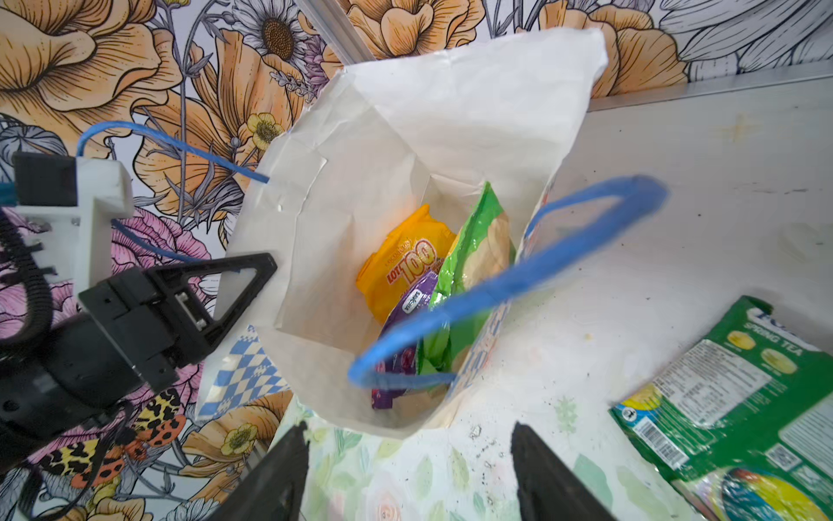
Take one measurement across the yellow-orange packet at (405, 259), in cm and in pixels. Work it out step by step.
Real size ≈ 12.0 cm
Edges: (365, 299), (442, 223)
Size in the image = √((442 − 365)² + (299 − 223)²) = 108 px
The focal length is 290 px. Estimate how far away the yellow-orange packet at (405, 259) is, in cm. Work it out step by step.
Distance from the camera = focal length × real size / size in the image = 290 × 12.0 / 108 = 32.2 cm
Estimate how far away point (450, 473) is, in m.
0.359
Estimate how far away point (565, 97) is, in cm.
17.1
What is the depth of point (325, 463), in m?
0.474
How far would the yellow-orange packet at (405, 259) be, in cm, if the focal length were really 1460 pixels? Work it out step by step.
Distance from the camera = focal length × real size / size in the image = 1460 × 12.0 / 108 = 162.2 cm
